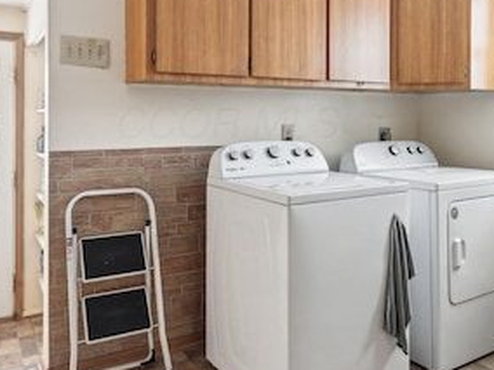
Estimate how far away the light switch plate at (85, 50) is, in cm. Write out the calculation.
Edge pixels: (59, 49), (110, 54)
Real size ~ 26.6 cm
Apparent size = sqrt((110 - 59)**2 + (54 - 49)**2) = 51 px
Focal length ~ 460 px
Distance from the camera = focal length * real size / apparent size = 460 * 26.6 / 51 = 239.9 cm
